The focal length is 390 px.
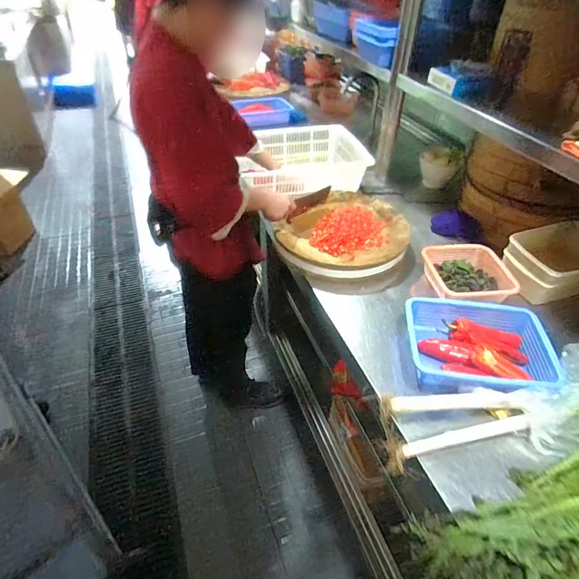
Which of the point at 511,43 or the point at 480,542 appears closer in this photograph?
the point at 480,542

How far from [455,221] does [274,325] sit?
898mm

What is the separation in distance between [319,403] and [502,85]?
4.124 feet

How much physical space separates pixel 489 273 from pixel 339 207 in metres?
0.514

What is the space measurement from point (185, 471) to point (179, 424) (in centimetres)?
20.7

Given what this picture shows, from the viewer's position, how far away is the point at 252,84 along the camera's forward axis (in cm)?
221.7

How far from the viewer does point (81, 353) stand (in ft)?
6.490

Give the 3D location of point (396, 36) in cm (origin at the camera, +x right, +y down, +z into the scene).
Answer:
(34.7, -82.0, 127.1)

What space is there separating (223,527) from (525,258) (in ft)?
4.222

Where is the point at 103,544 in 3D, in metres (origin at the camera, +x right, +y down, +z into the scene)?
(-0.572, 0.784, 1.216)

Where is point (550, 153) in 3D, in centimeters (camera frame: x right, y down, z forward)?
(61.3, -31.9, 92.6)

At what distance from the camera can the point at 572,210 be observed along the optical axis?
1.027 meters

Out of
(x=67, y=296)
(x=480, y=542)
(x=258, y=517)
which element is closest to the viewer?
(x=480, y=542)

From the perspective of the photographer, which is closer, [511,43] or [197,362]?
[511,43]

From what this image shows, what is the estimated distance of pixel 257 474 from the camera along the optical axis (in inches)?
59.67

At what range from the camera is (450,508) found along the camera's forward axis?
2.281ft

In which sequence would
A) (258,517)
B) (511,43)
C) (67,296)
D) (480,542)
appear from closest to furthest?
(480,542) < (511,43) < (258,517) < (67,296)

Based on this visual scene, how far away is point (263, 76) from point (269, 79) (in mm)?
37

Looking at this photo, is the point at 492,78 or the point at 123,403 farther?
the point at 123,403

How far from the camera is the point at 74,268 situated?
2.343 m

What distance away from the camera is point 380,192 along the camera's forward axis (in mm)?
1545

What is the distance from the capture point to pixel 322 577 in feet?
4.326

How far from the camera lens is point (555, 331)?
3.450 feet
